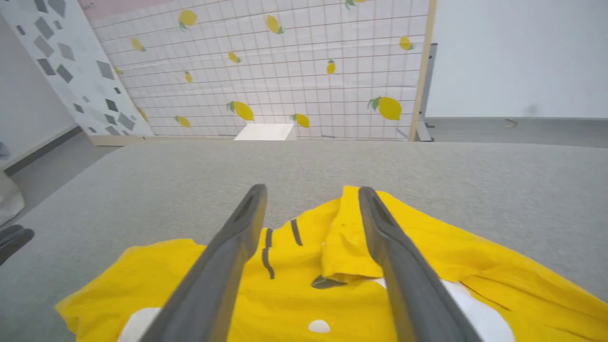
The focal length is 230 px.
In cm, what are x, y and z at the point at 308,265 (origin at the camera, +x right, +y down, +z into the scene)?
(0.5, 9.0, 22.0)

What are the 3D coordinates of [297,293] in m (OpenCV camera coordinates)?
(-0.005, 0.107, 0.201)

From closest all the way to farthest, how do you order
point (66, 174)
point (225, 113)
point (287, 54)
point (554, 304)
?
1. point (554, 304)
2. point (287, 54)
3. point (225, 113)
4. point (66, 174)

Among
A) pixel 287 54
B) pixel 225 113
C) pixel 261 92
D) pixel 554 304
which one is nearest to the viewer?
pixel 554 304

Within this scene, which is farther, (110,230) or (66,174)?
(66,174)

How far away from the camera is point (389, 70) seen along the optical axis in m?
0.770

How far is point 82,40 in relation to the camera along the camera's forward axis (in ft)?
3.135

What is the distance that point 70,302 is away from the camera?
211 mm

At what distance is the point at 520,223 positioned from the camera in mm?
239

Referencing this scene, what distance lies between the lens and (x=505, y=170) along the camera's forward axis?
30.9 centimetres

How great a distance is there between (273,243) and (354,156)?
0.198m

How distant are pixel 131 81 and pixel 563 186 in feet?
4.646

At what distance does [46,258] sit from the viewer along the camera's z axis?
11.43 inches

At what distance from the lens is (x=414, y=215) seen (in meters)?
0.234

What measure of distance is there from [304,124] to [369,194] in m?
0.899

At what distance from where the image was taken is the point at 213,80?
3.108 ft

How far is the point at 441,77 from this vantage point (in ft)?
2.986

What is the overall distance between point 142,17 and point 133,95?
15.29 inches

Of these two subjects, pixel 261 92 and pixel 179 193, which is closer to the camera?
pixel 179 193

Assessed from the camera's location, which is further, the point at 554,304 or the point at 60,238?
the point at 60,238

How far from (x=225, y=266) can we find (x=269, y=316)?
0.524 ft

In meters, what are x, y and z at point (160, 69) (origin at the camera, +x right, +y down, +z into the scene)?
(-0.603, -0.423, 0.970)

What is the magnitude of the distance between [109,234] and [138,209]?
0.047 meters
